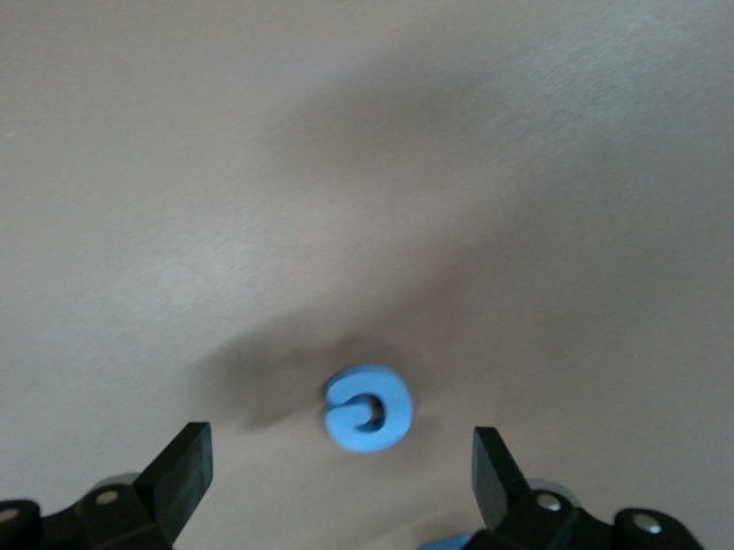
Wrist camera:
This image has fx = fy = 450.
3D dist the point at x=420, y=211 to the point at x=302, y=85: 5.9 centimeters
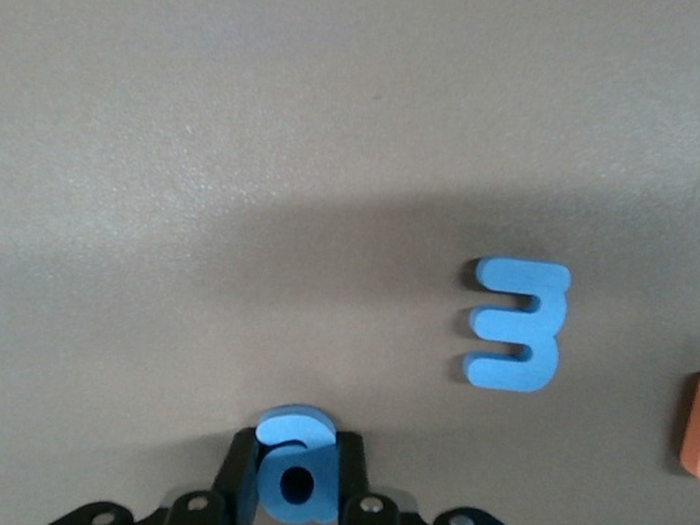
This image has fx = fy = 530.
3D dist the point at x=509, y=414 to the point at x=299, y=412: 6.1 centimeters
